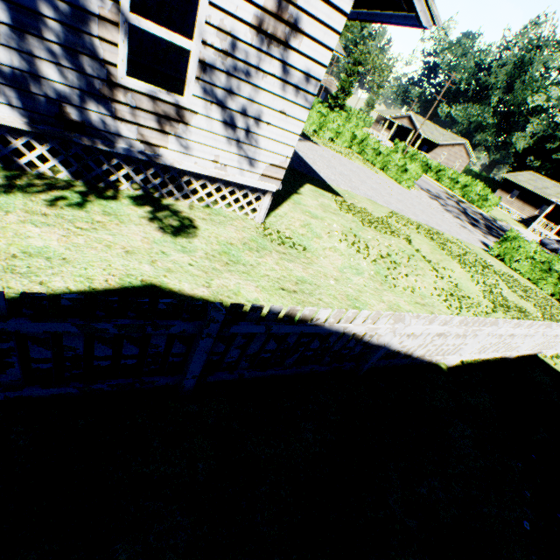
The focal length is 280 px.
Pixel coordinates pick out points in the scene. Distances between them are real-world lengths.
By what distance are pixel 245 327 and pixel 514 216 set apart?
58.2 metres

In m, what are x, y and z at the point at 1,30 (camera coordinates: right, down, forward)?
(-3.44, -3.09, 3.46)

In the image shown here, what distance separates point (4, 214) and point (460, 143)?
217 feet

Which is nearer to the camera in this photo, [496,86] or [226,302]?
[226,302]

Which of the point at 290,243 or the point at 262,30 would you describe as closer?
the point at 262,30

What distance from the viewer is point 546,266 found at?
16719 millimetres

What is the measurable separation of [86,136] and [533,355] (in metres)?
11.1

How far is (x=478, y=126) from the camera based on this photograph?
2913 inches

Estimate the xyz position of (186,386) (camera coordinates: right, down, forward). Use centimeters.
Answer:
(-92, 105, 277)

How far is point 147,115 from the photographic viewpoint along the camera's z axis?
4523 mm

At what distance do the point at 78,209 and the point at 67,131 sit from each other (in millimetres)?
1197

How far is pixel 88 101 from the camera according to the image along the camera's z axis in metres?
4.17

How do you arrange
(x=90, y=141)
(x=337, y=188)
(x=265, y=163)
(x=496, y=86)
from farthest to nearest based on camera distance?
(x=496, y=86) → (x=337, y=188) → (x=265, y=163) → (x=90, y=141)

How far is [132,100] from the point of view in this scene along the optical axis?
14.2ft

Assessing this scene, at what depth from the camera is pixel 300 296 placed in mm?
5023

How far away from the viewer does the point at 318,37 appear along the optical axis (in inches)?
179

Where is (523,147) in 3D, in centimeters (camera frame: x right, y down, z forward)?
(4779, -2599, 5491)

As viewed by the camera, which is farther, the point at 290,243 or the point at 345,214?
the point at 345,214

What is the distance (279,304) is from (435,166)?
46.4 metres

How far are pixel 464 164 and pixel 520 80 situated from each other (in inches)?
1219

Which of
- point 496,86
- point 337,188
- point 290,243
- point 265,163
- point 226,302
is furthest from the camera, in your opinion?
point 496,86

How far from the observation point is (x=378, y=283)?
688 cm

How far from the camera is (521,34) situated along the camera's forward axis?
230 ft
